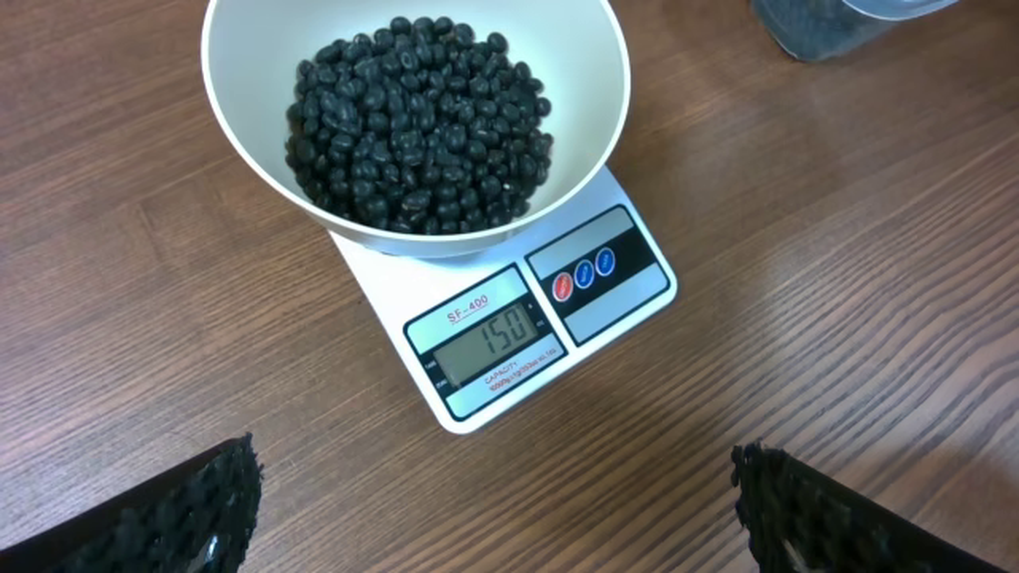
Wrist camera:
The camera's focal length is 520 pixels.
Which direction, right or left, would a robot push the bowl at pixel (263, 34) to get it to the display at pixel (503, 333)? Right
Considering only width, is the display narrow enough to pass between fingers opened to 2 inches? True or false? True
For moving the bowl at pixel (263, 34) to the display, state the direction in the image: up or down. Down
